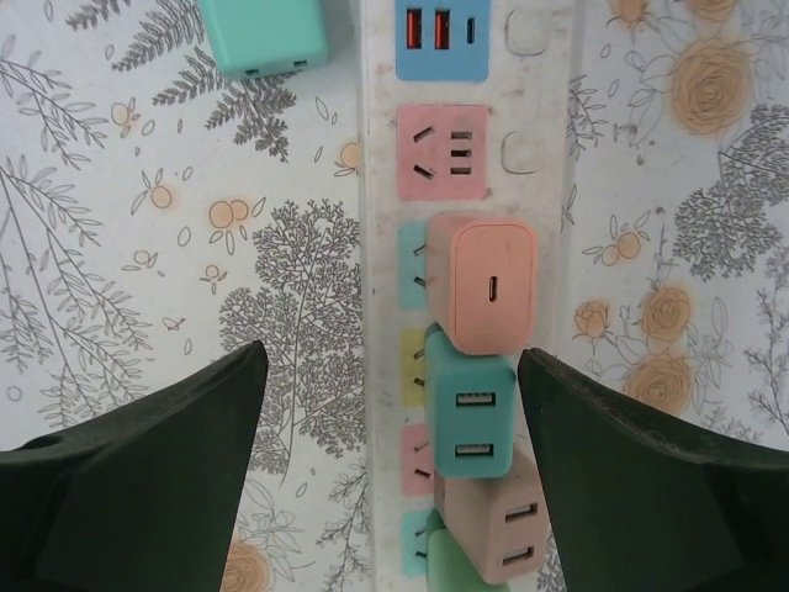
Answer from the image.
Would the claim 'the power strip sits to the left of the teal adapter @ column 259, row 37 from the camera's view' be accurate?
no
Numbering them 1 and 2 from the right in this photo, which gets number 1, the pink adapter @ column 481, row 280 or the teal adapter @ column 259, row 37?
the pink adapter
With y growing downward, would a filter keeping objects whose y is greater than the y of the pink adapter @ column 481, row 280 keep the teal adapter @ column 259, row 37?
no
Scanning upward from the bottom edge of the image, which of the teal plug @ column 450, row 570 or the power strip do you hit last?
the power strip
